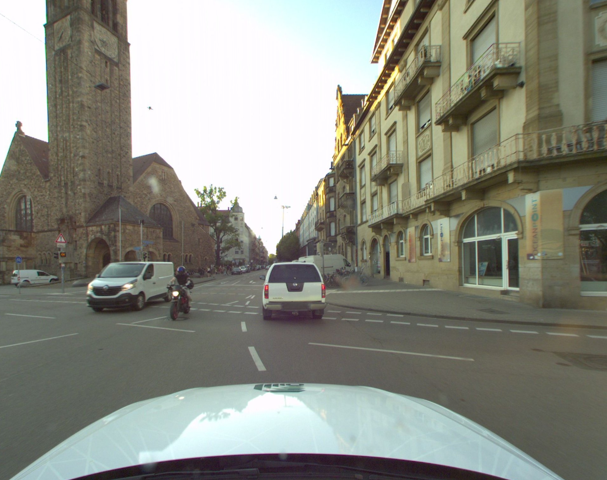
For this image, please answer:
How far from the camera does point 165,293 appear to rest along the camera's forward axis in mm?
13874

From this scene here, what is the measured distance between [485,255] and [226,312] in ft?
43.8

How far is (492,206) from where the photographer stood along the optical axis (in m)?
13.4

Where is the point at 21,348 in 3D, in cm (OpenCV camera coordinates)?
(-569, 215, 552)

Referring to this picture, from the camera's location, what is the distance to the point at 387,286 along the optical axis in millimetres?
19452

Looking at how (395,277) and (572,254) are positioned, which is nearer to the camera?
(572,254)

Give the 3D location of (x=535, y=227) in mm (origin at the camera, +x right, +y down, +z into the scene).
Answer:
(7646, -356, 11068)

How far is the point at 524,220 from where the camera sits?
11594mm

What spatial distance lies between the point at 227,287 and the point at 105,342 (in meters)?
18.5

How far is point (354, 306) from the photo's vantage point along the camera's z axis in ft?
39.9

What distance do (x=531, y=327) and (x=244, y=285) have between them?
21.0 m

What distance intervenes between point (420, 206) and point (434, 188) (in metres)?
1.84

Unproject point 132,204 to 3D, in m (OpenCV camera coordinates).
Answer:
(-25.06, -5.04, 43.16)

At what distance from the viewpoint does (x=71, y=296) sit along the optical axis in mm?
18848

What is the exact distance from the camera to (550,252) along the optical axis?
10.7 metres

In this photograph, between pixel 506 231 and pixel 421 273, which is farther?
pixel 421 273

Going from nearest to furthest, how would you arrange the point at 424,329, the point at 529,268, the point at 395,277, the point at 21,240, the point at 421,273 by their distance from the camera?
the point at 424,329, the point at 529,268, the point at 421,273, the point at 395,277, the point at 21,240

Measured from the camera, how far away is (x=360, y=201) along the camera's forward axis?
107 ft

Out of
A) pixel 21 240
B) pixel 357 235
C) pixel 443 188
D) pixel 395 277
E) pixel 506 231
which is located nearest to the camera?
pixel 506 231

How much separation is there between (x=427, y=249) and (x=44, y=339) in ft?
61.1

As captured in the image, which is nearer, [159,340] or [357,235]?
[159,340]

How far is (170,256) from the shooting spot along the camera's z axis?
49.8 m

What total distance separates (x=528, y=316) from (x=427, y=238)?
10.4 m
